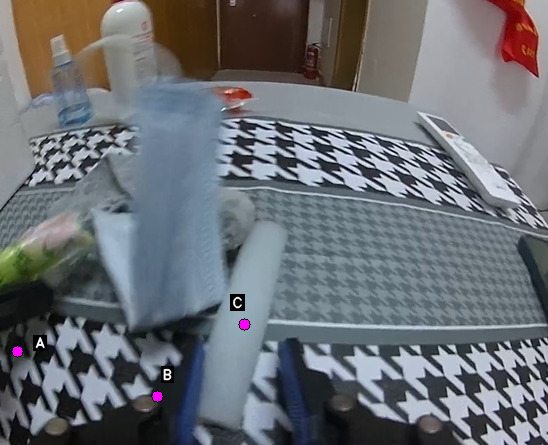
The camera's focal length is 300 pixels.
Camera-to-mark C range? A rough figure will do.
Around 12 centimeters.
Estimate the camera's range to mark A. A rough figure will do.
Around 10 centimeters.
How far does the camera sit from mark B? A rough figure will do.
Around 8 centimeters.
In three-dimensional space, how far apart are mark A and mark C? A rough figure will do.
Around 13 centimeters.
